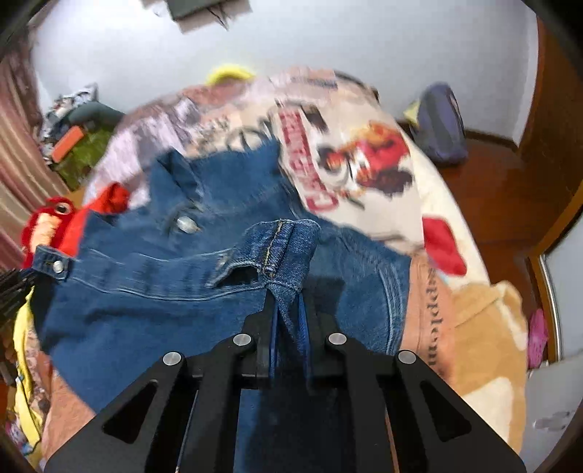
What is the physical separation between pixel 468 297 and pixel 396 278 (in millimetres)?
89

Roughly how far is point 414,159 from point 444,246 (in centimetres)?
16.5

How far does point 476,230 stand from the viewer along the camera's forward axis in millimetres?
710

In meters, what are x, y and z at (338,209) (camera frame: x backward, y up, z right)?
(-0.247, 0.036, 0.061)

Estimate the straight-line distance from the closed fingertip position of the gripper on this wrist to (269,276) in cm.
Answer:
1.9

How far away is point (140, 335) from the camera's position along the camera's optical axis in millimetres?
154

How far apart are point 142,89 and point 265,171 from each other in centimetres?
150.8

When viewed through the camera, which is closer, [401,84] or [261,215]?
[261,215]

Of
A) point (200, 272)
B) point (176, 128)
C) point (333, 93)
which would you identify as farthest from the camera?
point (176, 128)

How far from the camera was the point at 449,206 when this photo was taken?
0.276 m

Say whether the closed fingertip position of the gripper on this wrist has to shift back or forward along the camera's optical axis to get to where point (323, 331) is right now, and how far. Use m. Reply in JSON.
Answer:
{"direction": "back", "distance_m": 0.047}

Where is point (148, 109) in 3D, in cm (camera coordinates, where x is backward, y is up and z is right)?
(-46.8, 37.1, -38.3)

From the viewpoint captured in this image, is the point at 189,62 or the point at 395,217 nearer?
the point at 395,217

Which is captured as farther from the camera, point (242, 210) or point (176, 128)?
point (176, 128)

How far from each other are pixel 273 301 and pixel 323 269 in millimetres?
97

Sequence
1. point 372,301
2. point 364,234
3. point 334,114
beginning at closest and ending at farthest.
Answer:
point 372,301
point 364,234
point 334,114

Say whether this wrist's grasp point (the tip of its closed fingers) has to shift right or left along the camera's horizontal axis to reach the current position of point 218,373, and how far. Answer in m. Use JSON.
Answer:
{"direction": "left", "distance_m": 0.022}

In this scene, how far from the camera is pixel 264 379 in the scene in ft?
0.202

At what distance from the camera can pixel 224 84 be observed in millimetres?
507

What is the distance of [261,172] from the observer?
9.27 inches

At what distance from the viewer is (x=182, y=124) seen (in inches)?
18.12

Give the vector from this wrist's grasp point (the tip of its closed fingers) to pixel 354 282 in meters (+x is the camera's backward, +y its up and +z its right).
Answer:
(-0.044, 0.003, 0.056)

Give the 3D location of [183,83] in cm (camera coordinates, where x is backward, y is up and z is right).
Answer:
(-101.5, 96.1, -61.2)

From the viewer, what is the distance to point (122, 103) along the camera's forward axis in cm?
105.5

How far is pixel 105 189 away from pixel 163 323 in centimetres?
37.4

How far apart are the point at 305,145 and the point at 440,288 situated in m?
0.290

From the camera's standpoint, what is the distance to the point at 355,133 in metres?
0.344
